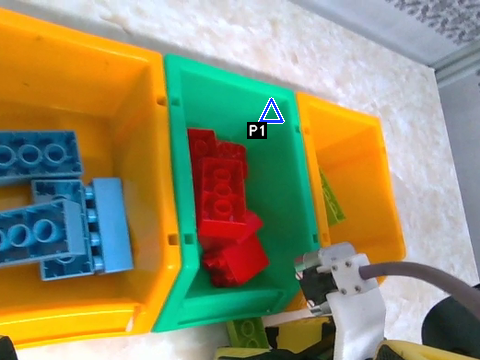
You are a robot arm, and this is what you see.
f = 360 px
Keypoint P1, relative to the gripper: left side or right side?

right

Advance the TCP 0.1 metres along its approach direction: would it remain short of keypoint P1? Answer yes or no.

Yes.

